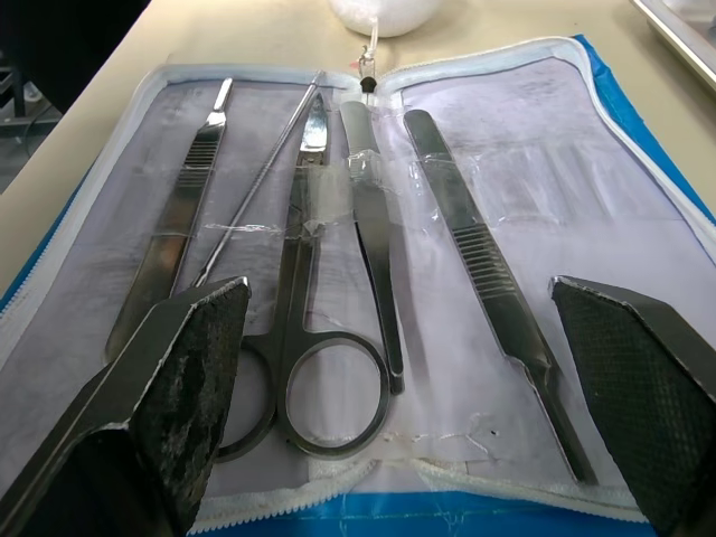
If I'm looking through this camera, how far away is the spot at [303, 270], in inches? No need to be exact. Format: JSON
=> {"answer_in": 4}
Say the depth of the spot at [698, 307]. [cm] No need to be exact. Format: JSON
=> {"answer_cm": 9}
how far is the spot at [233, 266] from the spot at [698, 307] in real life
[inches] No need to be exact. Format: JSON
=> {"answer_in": 4}
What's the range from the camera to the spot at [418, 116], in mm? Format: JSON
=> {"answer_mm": 144}
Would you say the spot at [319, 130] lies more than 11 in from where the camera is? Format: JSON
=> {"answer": false}
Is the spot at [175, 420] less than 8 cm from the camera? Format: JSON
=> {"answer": true}
